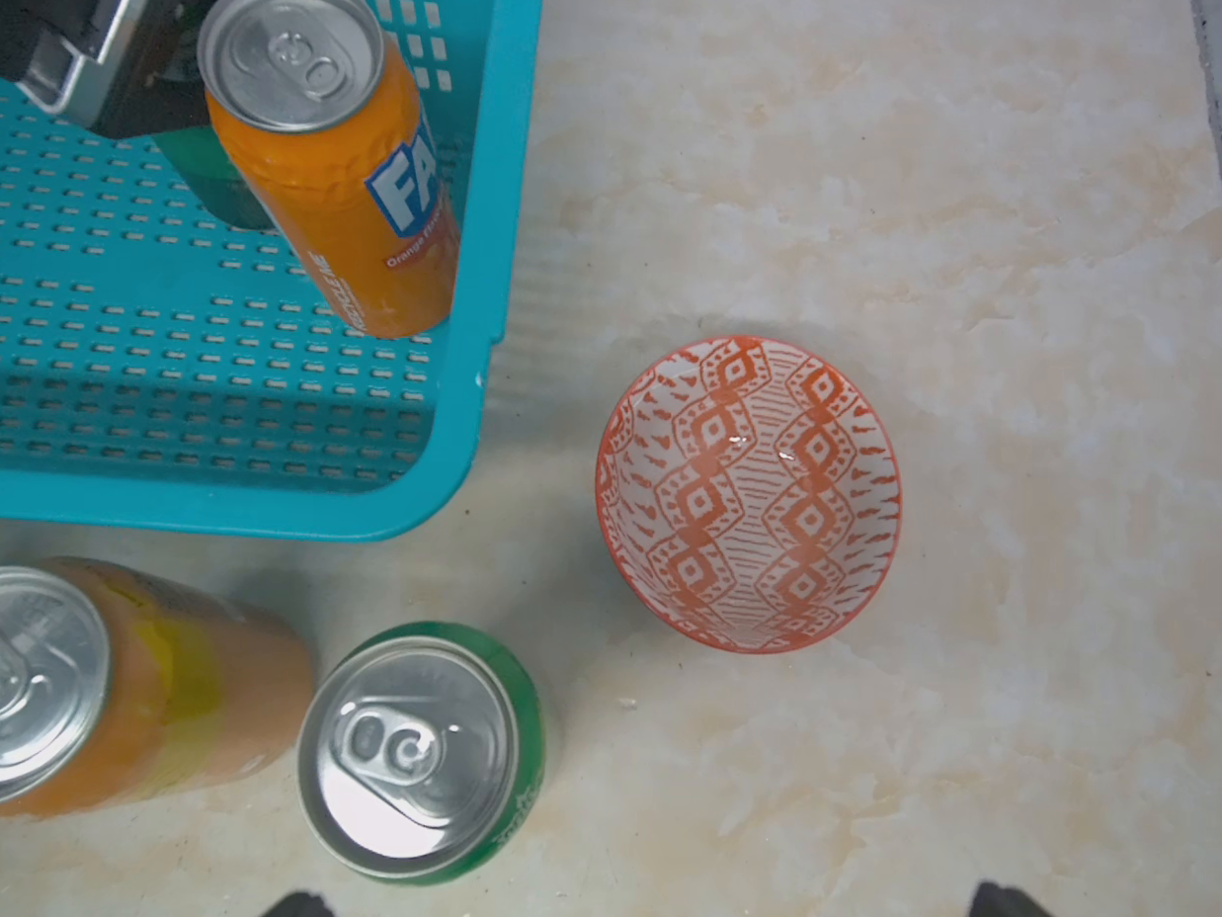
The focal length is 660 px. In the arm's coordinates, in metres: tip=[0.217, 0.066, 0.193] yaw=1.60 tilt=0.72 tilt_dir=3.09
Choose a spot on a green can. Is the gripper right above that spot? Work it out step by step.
Green can: at (422, 735)
Going straight down, the gripper lands at: (630, 776)
Offset right in the image ≈ -0.054 m
Offset up in the image ≈ 0.019 m
Image right, in the arm's axes = (cos(yaw), sin(yaw)) = (cos(1.60), sin(1.60)) = (-0.029, 1.000)
Image up, in the arm's axes = (-sin(yaw), cos(yaw)) = (-1.000, -0.029)
Move = offset right × image right + offset up × image up = -0.054 × (-0.029, 1.000) + 0.019 × (-1.000, -0.029) = (-0.017, -0.055) m
Goal = tip + move = (0.217, 0.066) + (-0.017, -0.055) = (0.200, 0.011) m
Distance to move = √((-0.017)² + (-0.055)²) = 0.058 m
Lined up (within 0.02 m)? 0.058 ≥ 0.02, so no
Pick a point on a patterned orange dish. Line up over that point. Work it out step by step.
Patterned orange dish: at (744, 458)
Going straight down, the gripper lands at: (630, 776)
Offset right in the image ≈ 0.049 m
Offset up in the image ≈ 0.125 m
Image right, in the arm's axes = (cos(yaw), sin(yaw)) = (cos(1.60), sin(1.60)) = (-0.029, 1.000)
Image up, in the arm's axes = (-sin(yaw), cos(yaw)) = (-1.000, -0.029)
Move = offset right × image right + offset up × image up = 0.049 × (-0.029, 1.000) + 0.125 × (-1.000, -0.029) = (-0.126, 0.045) m
Goal = tip + move = (0.217, 0.066) + (-0.126, 0.045) = (0.091, 0.111) m
Distance to move = √((-0.126)² + 0.045²) = 0.134 m
Lined up before the move (within 0.02 m)? 0.134 ≥ 0.02, so no
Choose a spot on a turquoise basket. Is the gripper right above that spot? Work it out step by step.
Turquoise basket: at (7, 335)
Going straight down, the gripper lands at: (630, 776)
Offset right in the image ≈ -0.276 m
Offset up in the image ≈ 0.172 m
Image right, in the arm's axes = (cos(yaw), sin(yaw)) = (cos(1.60), sin(1.60)) = (-0.029, 1.000)
Image up, in the arm's axes = (-sin(yaw), cos(yaw)) = (-1.000, -0.029)
Move = offset right × image right + offset up × image up = -0.276 × (-0.029, 1.000) + 0.172 × (-1.000, -0.029) = (-0.164, -0.281) m
Goal = tip + move = (0.217, 0.066) + (-0.164, -0.281) = (0.053, -0.215) m
Distance to move = √((-0.164)² + (-0.281)²) = 0.325 m
Lined up (within 0.02 m)? 0.325 ≥ 0.02, so no
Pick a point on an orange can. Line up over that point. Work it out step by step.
Orange can: at (316, 109)
Going straight down, the gripper lands at: (630, 776)
Offset right in the image ≈ -0.100 m
Offset up in the image ≈ 0.187 m
Image right, in the arm's axes = (cos(yaw), sin(yaw)) = (cos(1.60), sin(1.60)) = (-0.029, 1.000)
Image up, in the arm's axes = (-sin(yaw), cos(yaw)) = (-1.000, -0.029)
Move = offset right × image right + offset up × image up = -0.100 × (-0.029, 1.000) + 0.187 × (-1.000, -0.029) = (-0.184, -0.105) m
Goal = tip + move = (0.217, 0.066) + (-0.184, -0.105) = (0.033, -0.039) m
Distance to move = √((-0.184)² + (-0.105)²) = 0.212 m
Lined up before the move (within 0.02 m)? 0.212 ≥ 0.02, so no
